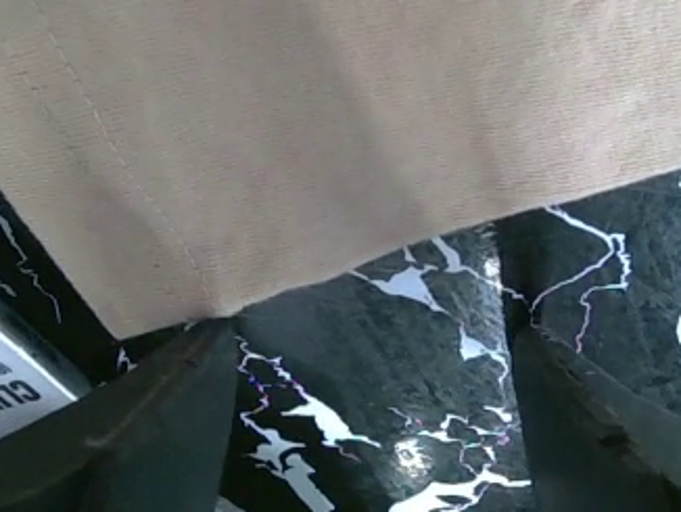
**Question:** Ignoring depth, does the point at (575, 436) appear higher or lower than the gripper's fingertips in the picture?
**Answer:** lower

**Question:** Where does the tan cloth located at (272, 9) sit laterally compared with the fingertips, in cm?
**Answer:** 1.3 cm to the left

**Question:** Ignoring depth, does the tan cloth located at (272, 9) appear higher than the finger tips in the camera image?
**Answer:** yes

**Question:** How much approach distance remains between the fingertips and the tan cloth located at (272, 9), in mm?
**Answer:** about 11 mm

